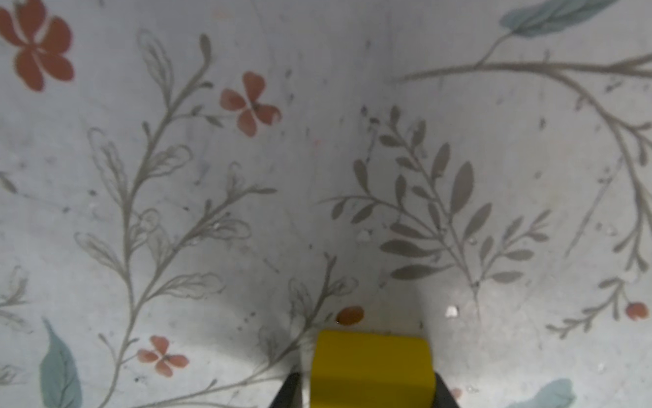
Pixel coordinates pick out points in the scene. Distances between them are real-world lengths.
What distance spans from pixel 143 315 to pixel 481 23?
0.11 m

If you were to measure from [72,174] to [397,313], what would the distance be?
87mm

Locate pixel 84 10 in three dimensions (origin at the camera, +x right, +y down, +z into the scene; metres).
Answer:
(-0.048, -0.037, 0.073)

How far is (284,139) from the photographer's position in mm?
76

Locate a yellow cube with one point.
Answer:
(369, 399)

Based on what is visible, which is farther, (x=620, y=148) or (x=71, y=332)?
(x=71, y=332)

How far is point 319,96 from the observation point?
7.2cm

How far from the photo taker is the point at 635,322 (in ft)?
0.26

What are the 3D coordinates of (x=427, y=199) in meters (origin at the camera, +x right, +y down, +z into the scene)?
(0.024, -0.001, 0.076)

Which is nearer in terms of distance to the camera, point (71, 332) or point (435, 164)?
point (435, 164)

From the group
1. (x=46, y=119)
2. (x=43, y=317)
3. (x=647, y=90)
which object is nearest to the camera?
(x=647, y=90)

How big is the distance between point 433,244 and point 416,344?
28 millimetres

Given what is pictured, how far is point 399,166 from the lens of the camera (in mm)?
75

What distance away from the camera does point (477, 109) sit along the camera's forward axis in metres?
0.07

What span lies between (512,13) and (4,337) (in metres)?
0.16

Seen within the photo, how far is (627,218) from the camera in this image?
0.07 metres

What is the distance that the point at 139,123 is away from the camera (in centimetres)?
8.0

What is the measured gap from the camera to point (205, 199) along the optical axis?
0.277 ft
